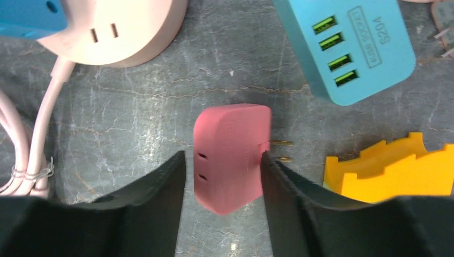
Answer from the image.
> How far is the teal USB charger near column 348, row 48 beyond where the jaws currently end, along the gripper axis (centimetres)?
3.1
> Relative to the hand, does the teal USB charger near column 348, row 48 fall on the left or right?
right
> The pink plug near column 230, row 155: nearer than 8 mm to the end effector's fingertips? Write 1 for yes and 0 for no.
0
